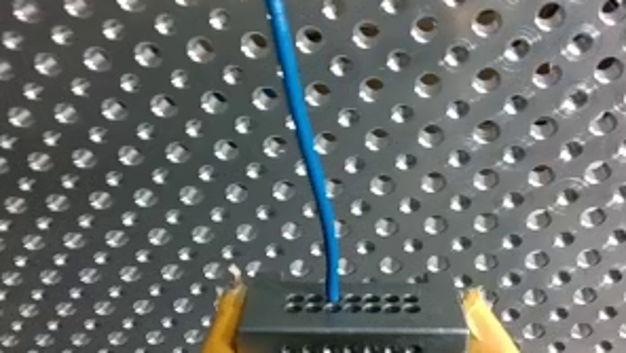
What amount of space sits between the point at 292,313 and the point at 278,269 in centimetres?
15.8

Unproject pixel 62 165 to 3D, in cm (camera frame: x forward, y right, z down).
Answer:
(27.0, -10.3, -0.4)

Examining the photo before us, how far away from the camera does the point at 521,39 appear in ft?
0.70

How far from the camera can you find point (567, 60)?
0.706 ft

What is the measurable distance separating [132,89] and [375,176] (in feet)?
0.32

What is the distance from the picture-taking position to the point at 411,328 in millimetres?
117

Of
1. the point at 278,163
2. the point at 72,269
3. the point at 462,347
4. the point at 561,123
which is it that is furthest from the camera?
the point at 72,269

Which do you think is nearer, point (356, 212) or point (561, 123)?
point (561, 123)

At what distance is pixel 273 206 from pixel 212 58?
65mm

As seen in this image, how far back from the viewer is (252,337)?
4.73 inches

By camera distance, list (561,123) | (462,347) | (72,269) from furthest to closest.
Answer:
1. (72,269)
2. (561,123)
3. (462,347)

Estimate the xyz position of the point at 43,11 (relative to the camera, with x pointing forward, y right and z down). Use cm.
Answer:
(23.7, -9.5, -5.8)

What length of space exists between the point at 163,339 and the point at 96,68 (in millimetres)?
140

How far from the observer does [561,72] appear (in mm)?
218

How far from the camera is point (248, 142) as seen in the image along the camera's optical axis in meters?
0.25

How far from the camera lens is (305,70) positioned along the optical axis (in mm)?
232

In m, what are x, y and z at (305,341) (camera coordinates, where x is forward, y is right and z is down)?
(0.119, -0.001, 0.031)

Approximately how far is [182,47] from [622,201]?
0.17 meters

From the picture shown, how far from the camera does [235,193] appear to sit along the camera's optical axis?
26.7 cm

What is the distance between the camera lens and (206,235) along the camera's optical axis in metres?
0.28

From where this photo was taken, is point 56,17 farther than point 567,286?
No

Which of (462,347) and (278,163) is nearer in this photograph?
(462,347)

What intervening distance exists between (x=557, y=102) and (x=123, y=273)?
0.20 metres
